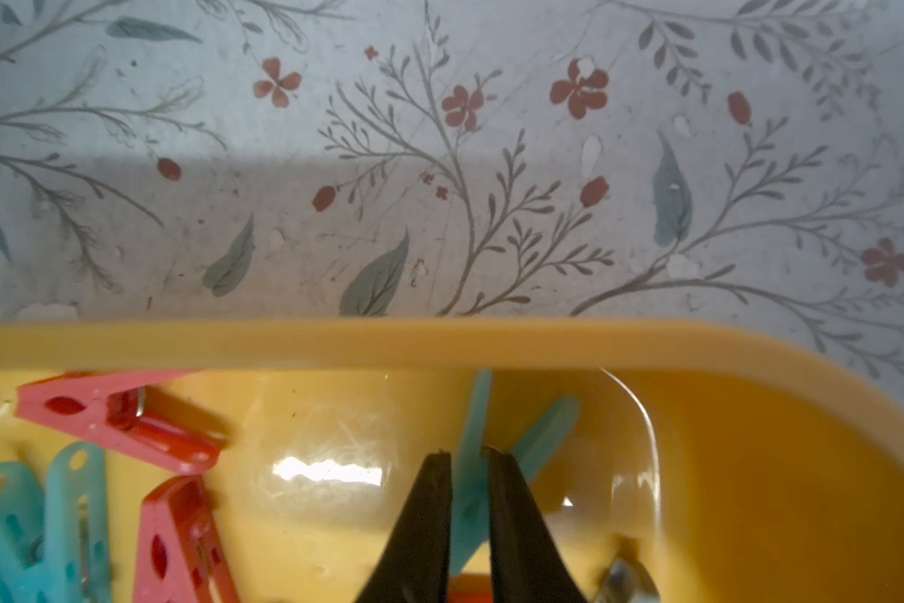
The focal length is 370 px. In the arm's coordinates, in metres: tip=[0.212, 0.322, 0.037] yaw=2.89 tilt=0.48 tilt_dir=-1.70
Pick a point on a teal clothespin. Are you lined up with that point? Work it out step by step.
Teal clothespin: pixel (474, 402)
Spot straight below the gripper: (473, 454)
Gap right in the picture ~ 0.000 m
Gap up in the picture ~ 0.013 m
Picture right, in the arm's axes = (cos(yaw), sin(yaw)) = (cos(2.89), sin(2.89)) = (-0.969, 0.249)
Picture up, in the arm's axes = (-sin(yaw), cos(yaw)) = (-0.249, -0.969)
Move = gap right * picture right + gap up * picture up = 0.000 * (-0.969, 0.249) + 0.013 * (-0.249, -0.969) = (-0.003, -0.013) m
New position = tip + move = (0.212, 0.322) + (-0.003, -0.013) = (0.209, 0.309) m
Length of the move = sqrt((-0.003)**2 + (-0.013)**2) = 0.013 m
Lined up (within 0.02 m)? 0.013 < 0.02, so yes
